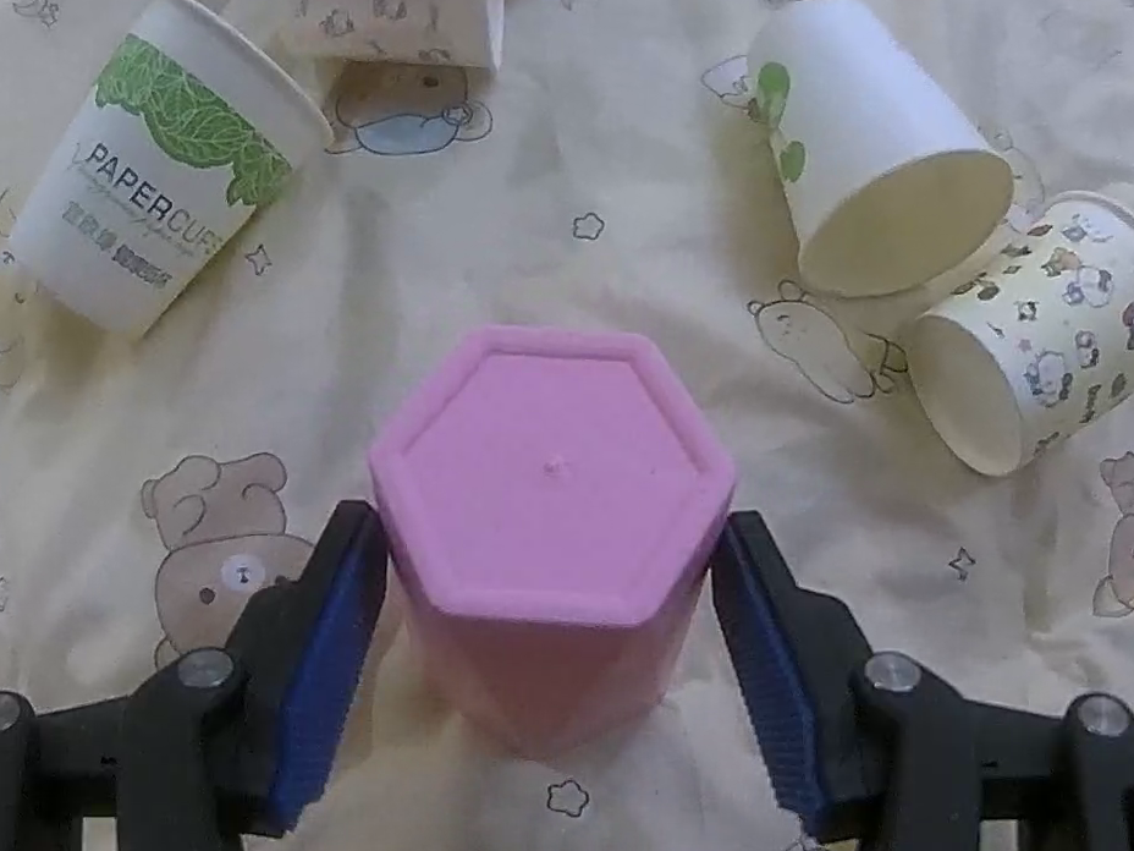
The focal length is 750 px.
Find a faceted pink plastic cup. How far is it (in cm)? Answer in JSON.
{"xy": [551, 481], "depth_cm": 10.2}
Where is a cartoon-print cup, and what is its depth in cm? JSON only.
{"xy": [1074, 320], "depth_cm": 16.6}
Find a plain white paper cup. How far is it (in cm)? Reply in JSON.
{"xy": [897, 188], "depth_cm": 18.5}
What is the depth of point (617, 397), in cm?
11.1
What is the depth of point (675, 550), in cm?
9.6
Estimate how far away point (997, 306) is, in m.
0.18
